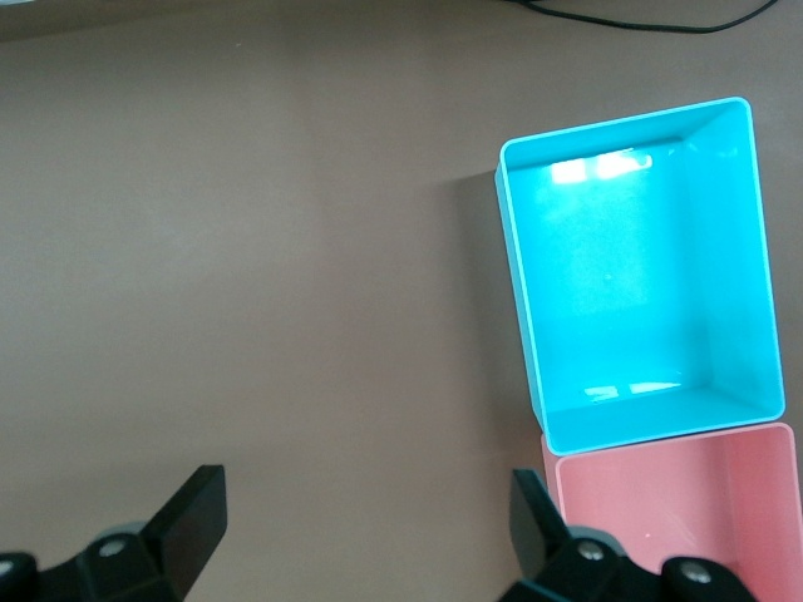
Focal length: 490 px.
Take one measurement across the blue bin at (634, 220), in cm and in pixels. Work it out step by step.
Real size ≈ 33.1 cm
Opposite edges: (618, 119), (670, 436)
Size in pixels = √((670 - 618)² + (436 - 119)²) = 321 px
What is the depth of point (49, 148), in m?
0.59
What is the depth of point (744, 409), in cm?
52.4
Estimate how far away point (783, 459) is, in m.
0.52
